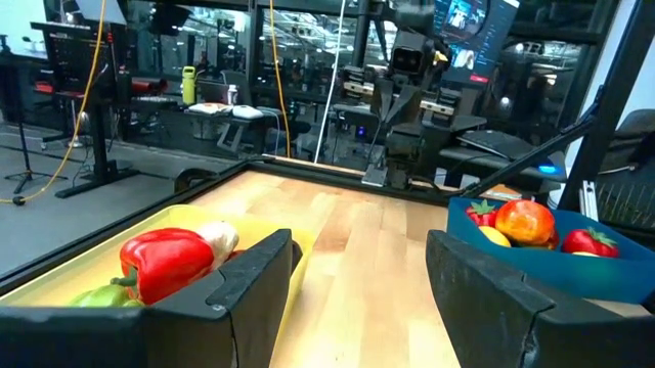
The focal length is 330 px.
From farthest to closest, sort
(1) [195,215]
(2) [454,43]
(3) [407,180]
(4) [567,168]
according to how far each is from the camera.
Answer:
1. (2) [454,43]
2. (4) [567,168]
3. (3) [407,180]
4. (1) [195,215]

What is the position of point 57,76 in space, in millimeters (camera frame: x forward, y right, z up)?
(2057, -1711, 702)

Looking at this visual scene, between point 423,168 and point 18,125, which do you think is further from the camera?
point 18,125

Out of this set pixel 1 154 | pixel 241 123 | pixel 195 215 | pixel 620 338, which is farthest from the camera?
pixel 1 154

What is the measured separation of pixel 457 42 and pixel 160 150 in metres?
3.317

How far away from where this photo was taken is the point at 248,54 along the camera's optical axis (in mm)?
3203

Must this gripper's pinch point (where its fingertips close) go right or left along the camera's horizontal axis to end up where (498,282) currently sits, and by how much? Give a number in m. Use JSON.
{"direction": "right", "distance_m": 0.025}

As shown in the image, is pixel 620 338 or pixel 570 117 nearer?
pixel 620 338

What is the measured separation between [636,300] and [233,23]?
3.594 meters

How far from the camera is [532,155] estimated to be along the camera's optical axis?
671 mm

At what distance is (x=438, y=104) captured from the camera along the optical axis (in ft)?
1.621

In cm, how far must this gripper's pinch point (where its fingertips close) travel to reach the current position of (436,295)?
2.8

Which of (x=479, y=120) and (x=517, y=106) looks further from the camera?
(x=517, y=106)

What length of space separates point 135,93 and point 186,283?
7.820ft

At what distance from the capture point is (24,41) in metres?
2.955

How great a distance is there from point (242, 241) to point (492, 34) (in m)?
1.256

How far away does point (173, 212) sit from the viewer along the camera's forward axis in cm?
41.3

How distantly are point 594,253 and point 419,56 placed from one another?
365mm

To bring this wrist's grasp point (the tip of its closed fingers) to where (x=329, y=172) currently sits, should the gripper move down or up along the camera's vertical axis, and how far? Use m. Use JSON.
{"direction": "up", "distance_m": 0.058}

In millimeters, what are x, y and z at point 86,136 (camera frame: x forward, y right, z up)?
(3054, -2272, 479)

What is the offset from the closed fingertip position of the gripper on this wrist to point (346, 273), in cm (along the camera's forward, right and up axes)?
(32.9, 1.1, -9.4)

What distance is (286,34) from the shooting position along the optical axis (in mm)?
3249

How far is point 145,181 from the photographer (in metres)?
2.797

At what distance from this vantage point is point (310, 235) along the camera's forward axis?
0.389 metres

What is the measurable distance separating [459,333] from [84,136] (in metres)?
3.843

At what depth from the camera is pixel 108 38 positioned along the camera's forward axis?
1.975 meters

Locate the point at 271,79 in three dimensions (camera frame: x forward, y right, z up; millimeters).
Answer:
(3308, -587, 1087)
